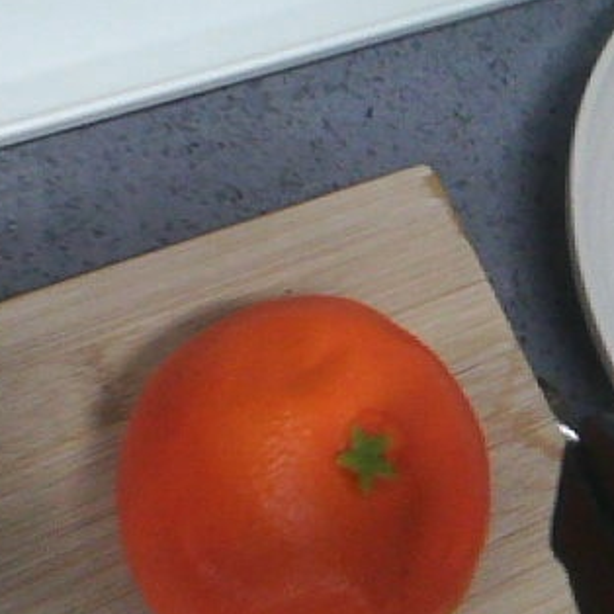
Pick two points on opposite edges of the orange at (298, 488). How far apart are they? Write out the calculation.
Real size ~ 6.9 cm
Endpoints: (118, 488), (487, 488)
Apparent size = 487 - 118 = 369 px
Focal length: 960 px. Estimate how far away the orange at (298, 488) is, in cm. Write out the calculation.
Distance = focal length * real size / apparent size = 960 * 6.9 / 369 = 18.0 cm
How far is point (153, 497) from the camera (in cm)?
17.2
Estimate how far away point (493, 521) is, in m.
0.220
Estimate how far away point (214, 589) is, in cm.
16.5
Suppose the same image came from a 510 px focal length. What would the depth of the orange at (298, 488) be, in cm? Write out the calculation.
Distance = focal length * real size / apparent size = 510 * 6.9 / 369 = 9.5 cm
